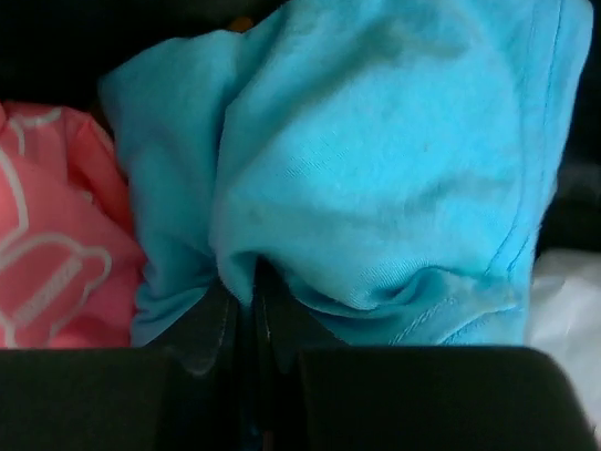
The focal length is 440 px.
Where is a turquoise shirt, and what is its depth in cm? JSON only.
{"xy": [380, 139], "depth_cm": 12.3}
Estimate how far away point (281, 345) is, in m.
0.08
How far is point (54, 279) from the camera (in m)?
0.13
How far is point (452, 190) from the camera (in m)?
0.13
